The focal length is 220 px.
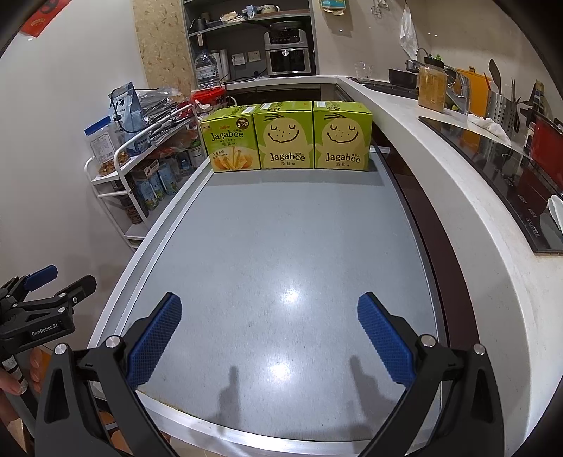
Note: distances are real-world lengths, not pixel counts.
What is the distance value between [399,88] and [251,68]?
1002 mm

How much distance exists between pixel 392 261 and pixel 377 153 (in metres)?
0.306

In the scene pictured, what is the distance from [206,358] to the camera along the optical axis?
0.176 metres

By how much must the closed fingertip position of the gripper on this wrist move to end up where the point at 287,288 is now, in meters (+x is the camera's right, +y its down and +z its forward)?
(0.016, 0.017, 0.093)

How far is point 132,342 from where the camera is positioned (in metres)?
0.064

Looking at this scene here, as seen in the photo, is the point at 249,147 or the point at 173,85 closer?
the point at 249,147

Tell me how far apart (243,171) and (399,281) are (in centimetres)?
34.1

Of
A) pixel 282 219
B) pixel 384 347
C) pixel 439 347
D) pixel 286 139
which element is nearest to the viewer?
pixel 439 347

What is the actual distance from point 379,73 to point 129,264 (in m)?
1.349

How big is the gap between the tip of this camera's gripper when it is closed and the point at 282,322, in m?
0.081

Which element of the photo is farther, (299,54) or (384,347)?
(299,54)

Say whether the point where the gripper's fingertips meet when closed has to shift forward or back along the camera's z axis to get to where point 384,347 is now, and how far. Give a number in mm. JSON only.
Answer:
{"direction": "back", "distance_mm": 53}

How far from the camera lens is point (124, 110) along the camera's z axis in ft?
1.515

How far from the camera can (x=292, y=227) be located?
28.6cm

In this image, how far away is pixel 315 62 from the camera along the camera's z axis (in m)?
0.933

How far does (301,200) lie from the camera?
0.325 m

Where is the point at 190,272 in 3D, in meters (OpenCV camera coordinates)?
(-0.100, 0.044, 0.253)

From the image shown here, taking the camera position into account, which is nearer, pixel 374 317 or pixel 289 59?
pixel 374 317

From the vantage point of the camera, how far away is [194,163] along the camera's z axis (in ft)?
2.986

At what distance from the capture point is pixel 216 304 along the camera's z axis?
0.217 metres

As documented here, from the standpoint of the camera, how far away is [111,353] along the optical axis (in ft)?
0.178

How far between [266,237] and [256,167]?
18.7cm

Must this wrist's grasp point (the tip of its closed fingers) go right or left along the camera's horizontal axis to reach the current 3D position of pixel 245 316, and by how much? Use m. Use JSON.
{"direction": "left", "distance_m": 0.027}

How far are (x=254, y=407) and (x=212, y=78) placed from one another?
1487 millimetres

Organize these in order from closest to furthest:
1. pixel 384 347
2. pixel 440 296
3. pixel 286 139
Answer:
pixel 384 347 → pixel 440 296 → pixel 286 139

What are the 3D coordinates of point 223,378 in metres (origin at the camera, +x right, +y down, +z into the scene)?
(-0.043, 0.126, 0.161)

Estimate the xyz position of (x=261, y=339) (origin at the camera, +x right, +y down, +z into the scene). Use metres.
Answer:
(-0.009, 0.095, 0.186)
